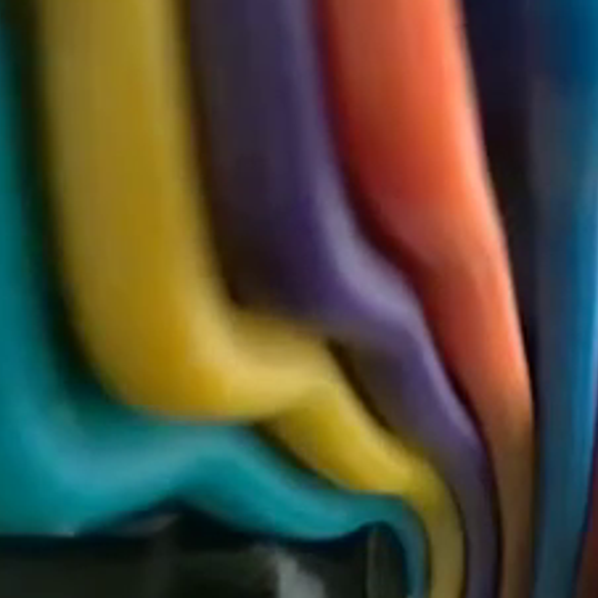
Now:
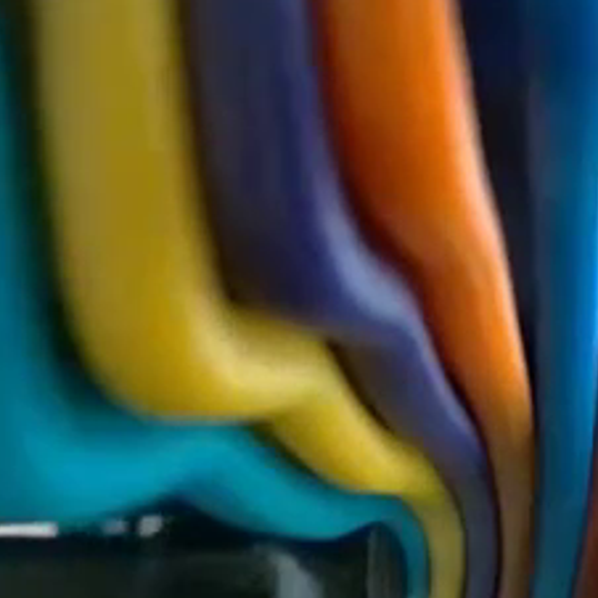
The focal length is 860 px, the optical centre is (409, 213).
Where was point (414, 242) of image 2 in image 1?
moved
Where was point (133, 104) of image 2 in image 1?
moved
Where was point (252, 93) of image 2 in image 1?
moved
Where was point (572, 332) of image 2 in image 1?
moved
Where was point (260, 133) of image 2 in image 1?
moved
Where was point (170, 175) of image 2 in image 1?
moved
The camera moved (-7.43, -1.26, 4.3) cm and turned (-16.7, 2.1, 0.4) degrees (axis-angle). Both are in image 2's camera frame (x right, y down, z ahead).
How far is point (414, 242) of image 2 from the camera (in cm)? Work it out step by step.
Same point in image 1: it moved, so can't triangulate
Depth ≈ 6.4 cm
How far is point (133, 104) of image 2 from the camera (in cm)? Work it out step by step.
Same point in image 1: it moved, so can't triangulate
Depth ≈ 5.9 cm
